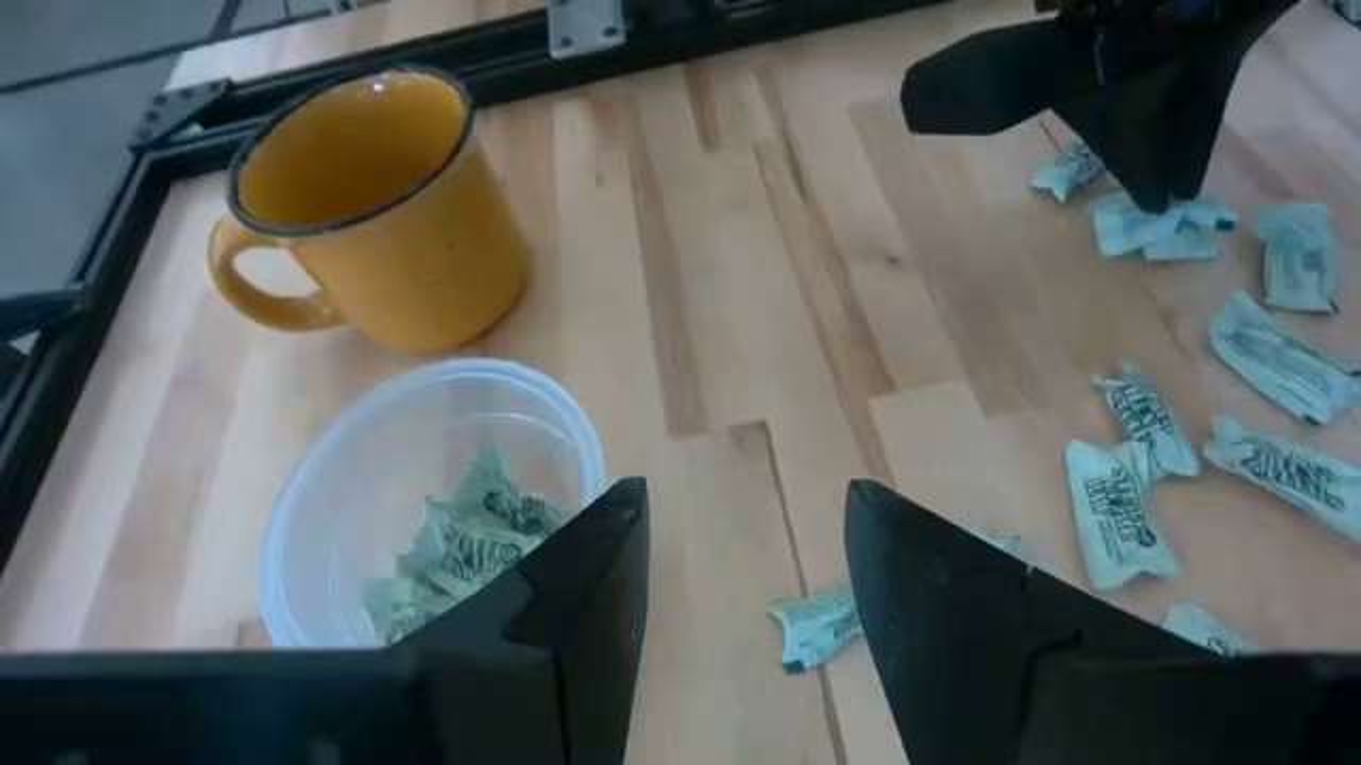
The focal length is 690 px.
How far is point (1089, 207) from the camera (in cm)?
33.2
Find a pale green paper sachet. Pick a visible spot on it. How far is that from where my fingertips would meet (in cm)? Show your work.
Where the fingertips would meet: pixel (750, 509), depth ≈ 11.0 cm
Pale green paper sachet: pixel (1128, 551), depth ≈ 23.7 cm
Forward = object depth - fingertip depth = 23.7 - 11.0 = 12.7 cm
Right of the fingertips ≈ 14.3 cm
Down from the fingertips ≈ 3.7 cm
Straight-line distance = √(forward² + right² + down²) = √(12.7² + 14.3² + 3.7²) = 19.5 cm
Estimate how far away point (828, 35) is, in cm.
44.2
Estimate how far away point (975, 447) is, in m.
0.275
